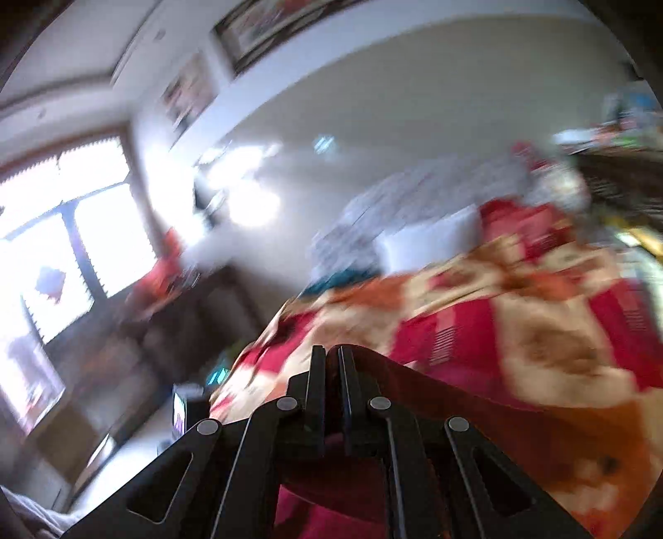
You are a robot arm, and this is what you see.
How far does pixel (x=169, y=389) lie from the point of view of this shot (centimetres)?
192.2 centimetres
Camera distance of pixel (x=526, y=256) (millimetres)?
616 millimetres
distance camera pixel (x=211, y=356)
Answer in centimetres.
234.9 centimetres
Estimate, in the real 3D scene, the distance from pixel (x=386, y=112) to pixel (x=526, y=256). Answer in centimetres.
97.0 centimetres
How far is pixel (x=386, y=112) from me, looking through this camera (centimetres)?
106.3 centimetres
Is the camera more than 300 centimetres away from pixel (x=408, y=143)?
no
